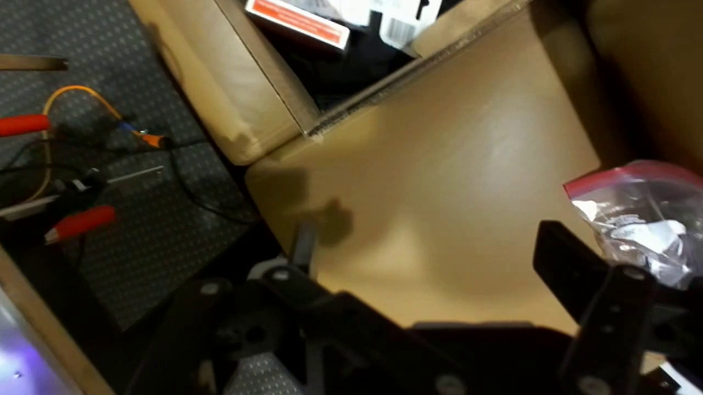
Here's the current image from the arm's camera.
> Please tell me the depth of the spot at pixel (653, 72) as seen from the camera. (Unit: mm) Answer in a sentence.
The z-distance from the camera to the spot at pixel (653, 72) is 425 millimeters.
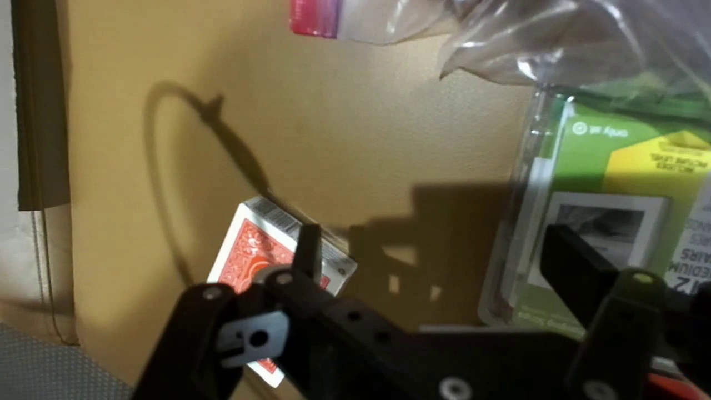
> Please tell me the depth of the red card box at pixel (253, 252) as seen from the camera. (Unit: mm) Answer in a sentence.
The z-distance from the camera to the red card box at pixel (253, 252) is 215 millimeters.
